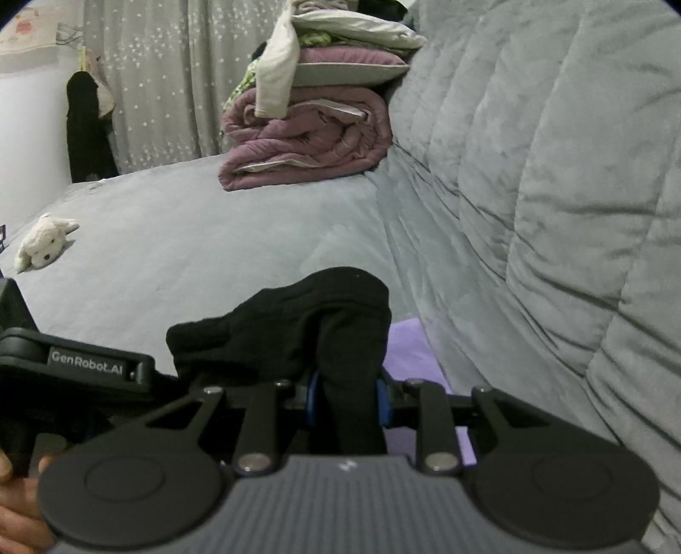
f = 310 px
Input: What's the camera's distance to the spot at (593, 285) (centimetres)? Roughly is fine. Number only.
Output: 15
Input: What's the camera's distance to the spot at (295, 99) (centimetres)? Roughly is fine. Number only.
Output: 76
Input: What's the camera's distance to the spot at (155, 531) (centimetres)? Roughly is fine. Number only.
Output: 3
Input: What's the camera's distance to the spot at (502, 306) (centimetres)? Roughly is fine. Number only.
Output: 27
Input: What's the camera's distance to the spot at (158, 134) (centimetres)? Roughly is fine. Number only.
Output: 209
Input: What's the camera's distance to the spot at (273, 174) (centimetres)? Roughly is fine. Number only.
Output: 87
